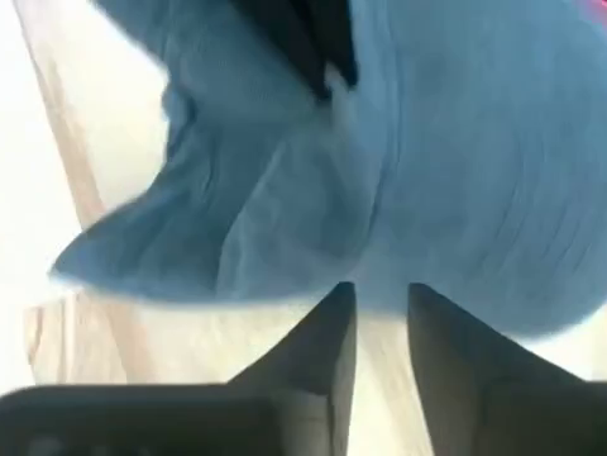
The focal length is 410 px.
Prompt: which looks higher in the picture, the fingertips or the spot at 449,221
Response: the spot at 449,221

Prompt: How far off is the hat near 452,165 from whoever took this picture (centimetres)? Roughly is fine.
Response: roughly 12 centimetres

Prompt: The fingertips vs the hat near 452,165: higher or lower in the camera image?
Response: lower

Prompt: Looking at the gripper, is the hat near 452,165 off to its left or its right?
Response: right

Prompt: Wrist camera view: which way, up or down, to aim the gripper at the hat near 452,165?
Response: up

